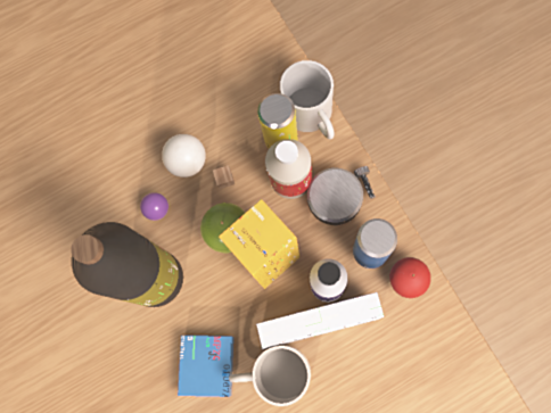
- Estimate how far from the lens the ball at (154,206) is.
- 98.9 centimeters
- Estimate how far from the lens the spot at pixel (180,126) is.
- 105.7 centimeters
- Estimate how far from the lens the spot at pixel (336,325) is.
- 89.4 centimeters
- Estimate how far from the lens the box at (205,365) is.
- 94.9 centimeters
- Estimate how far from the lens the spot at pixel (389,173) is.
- 183.9 centimeters
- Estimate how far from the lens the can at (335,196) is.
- 98.1 centimeters
